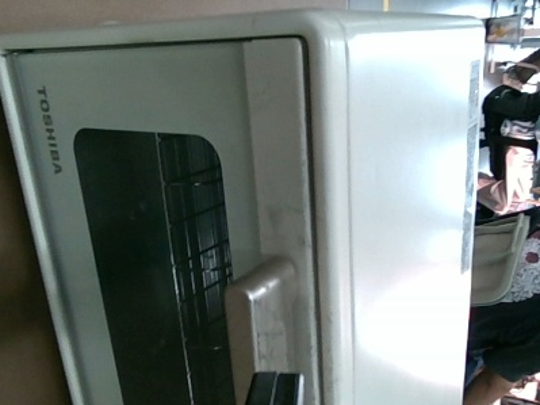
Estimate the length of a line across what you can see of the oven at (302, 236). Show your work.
True size ≈ 26.0 cm
Opposite edges: (31, 225), (471, 244)
Apparent size = sqrt((471 - 31)^2 + (244 - 225)^2) = 440 px
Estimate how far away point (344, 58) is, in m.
0.167
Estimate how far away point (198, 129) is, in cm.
19.7
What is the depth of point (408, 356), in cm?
26.4
